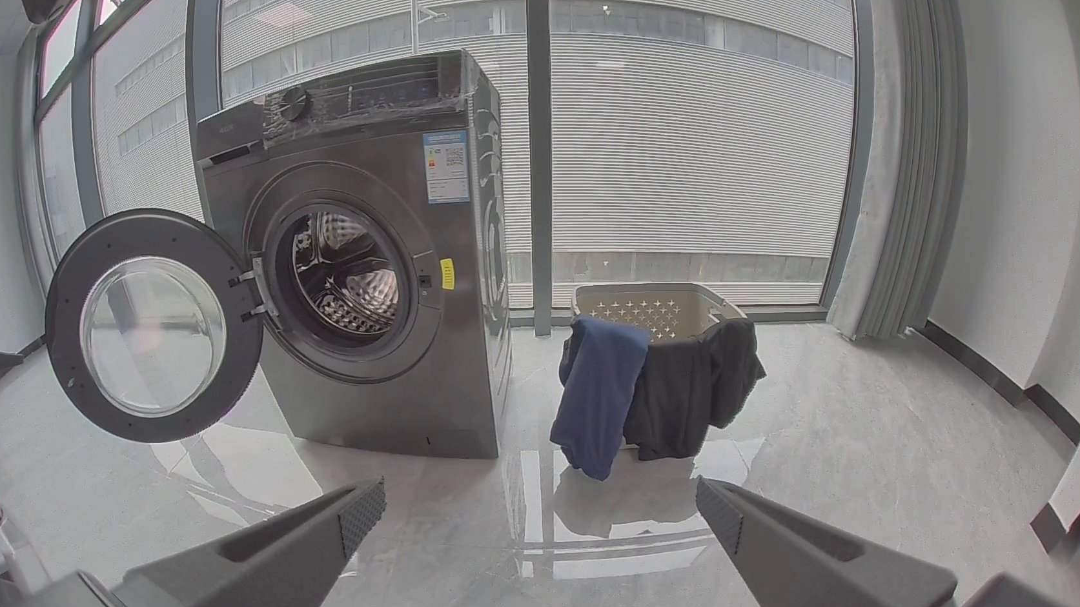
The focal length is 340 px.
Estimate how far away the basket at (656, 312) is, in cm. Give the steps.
Actual size ≈ 41.3 cm
Edges: (574, 312), (742, 312)
Apparent size = 742 - 574 = 168 px
Distance from the camera = focal length × actual size / apparent size = 340 × 41.3 / 168 = 83.6 cm
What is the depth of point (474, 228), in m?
0.53
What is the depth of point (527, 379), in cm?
107.9
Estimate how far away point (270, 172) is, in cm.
48.2
